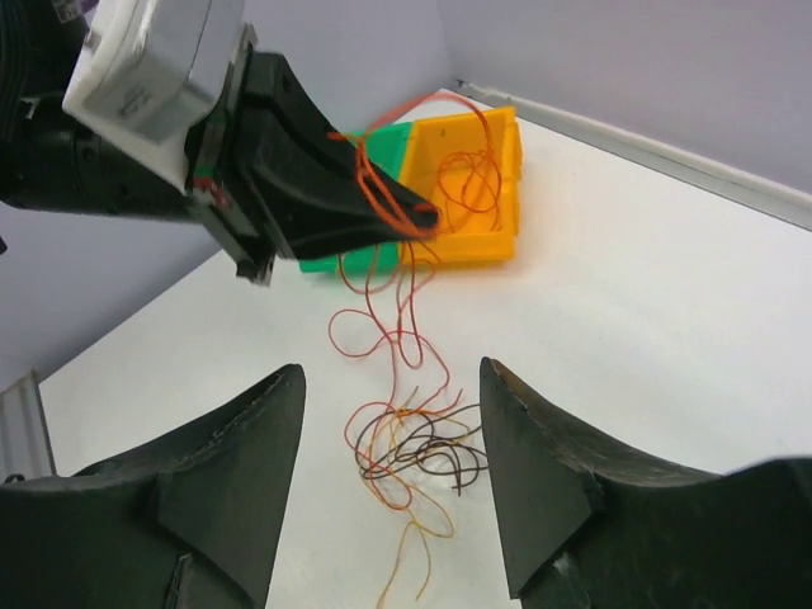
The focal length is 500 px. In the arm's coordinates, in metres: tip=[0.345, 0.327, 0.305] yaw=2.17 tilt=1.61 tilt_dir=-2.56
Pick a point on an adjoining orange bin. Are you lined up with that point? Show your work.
Adjoining orange bin: at (470, 237)
Going straight down, the gripper lands at: (509, 590)
Gap right in the image ≈ 0.011 m (as if seen from straight overhead; perspective puts the point's pixel left of the landing spot)
Gap up in the image ≈ 0.301 m
Image right, in the arm's axes = (cos(yaw), sin(yaw)) = (cos(2.17), sin(2.17)) = (-0.564, 0.826)
Image up, in the arm's axes = (-sin(yaw), cos(yaw)) = (-0.826, -0.564)
Move = gap right × image right + gap up × image up = 0.011 × (-0.564, 0.826) + 0.301 × (-0.826, -0.564) = (-0.255, -0.161) m
Goal = tip + move = (0.345, 0.327) + (-0.255, -0.161) = (0.090, 0.166) m
Distance to move = √((-0.255)² + (-0.161)²) = 0.302 m
Lined up (within 0.02 m)? 0.302 ≥ 0.02, so no
